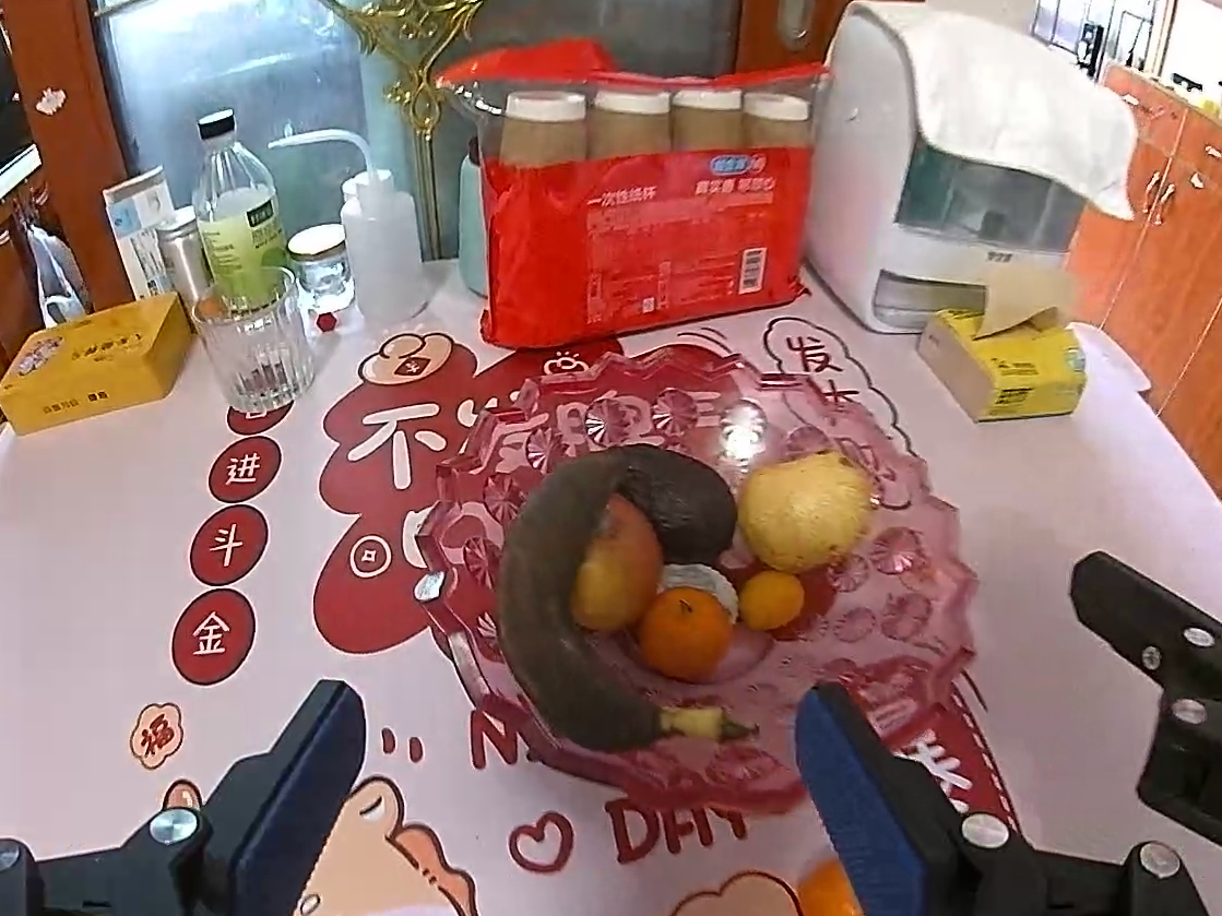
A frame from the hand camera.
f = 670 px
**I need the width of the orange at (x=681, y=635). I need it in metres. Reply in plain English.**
The breadth of the orange at (x=681, y=635) is about 0.044 m.

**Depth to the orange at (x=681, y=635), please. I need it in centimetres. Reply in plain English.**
The depth of the orange at (x=681, y=635) is 31.3 cm.

